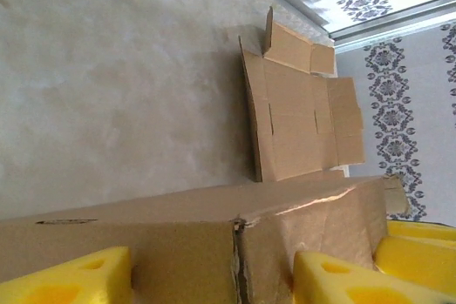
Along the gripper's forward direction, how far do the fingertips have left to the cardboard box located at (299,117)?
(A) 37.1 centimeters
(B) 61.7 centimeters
A

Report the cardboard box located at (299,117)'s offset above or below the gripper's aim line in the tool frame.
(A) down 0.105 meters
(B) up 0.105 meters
A

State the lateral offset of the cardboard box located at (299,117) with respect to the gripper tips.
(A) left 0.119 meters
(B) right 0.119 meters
B

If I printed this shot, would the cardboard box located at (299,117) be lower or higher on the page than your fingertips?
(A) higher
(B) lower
A

